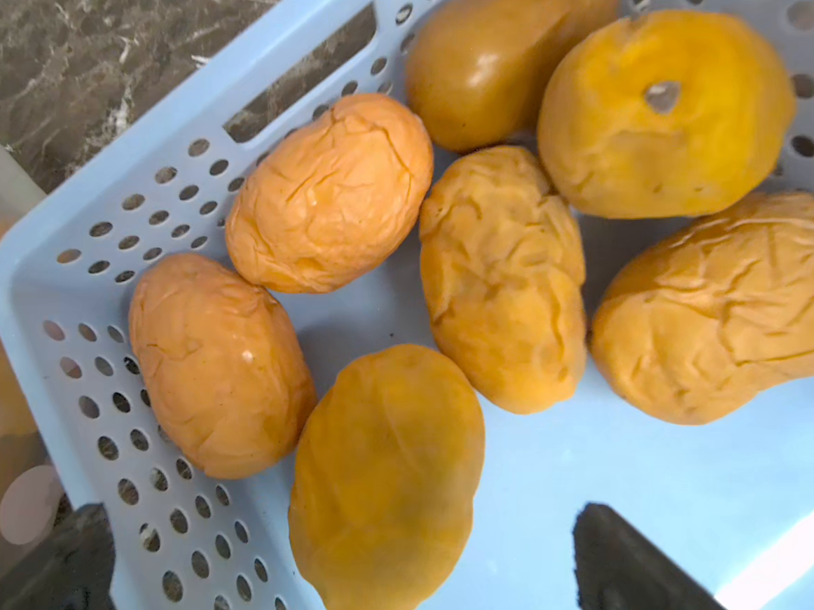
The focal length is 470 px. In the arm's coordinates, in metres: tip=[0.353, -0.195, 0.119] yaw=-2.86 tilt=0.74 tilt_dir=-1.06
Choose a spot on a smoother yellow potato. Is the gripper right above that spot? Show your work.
Smoother yellow potato: at (390, 452)
Where the gripper would land: (379, 482)
Offset right in the image ≈ 0.003 m
Offset up in the image ≈ 0.008 m
Image right, in the arm's axes = (cos(yaw), sin(yaw)) = (cos(-2.86), sin(-2.86)) = (-0.961, -0.278)
Image up, in the arm's axes = (-sin(yaw), cos(yaw)) = (0.278, -0.961)
Move = offset right × image right + offset up × image up = 0.003 × (-0.961, -0.278) + 0.008 × (0.278, -0.961) = (-0.001, -0.009) m
Target = tip + move = (0.353, -0.195) + (-0.001, -0.009) = (0.352, -0.204) m
Length of the move = √((-0.001)² + (-0.009)²) = 0.009 m
Lined up (within 0.02 m)? 0.009 < 0.02, so yes
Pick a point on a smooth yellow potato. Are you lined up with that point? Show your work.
Smooth yellow potato: at (325, 209)
Where the gripper would land: (379, 482)
Offset right in the image ≈ -0.017 m
Offset up in the image ≈ 0.082 m
Image right, in the arm's axes = (cos(yaw), sin(yaw)) = (cos(-2.86), sin(-2.86)) = (-0.961, -0.278)
Image up, in the arm's axes = (-sin(yaw), cos(yaw)) = (0.278, -0.961)
Move = offset right × image right + offset up × image up = -0.017 × (-0.961, -0.278) + 0.082 × (0.278, -0.961) = (0.039, -0.074) m
Target = tip + move = (0.353, -0.195) + (0.039, -0.074) = (0.392, -0.269) m
Length of the move = √(0.039² + (-0.074)²) = 0.084 m
Lined up (within 0.02 m)? 0.084 ≥ 0.02, so no
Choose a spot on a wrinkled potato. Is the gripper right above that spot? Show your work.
Wrinkled potato: at (502, 253)
Where the gripper would land: (379, 482)
Offset right in the image ≈ 0.041 m
Offset up in the image ≈ 0.065 m
Image right, in the arm's axes = (cos(yaw), sin(yaw)) = (cos(-2.86), sin(-2.86)) = (-0.961, -0.278)
Image up, in the arm's axes = (-sin(yaw), cos(yaw)) = (0.278, -0.961)
Move = offset right × image right + offset up × image up = 0.041 × (-0.961, -0.278) + 0.065 × (0.278, -0.961) = (-0.021, -0.074) m
Target = tip + move = (0.353, -0.195) + (-0.021, -0.074) = (0.332, -0.269) m
Length of the move = √((-0.021)² + (-0.074)²) = 0.077 m
Lined up (within 0.02 m)? 0.077 ≥ 0.02, so no
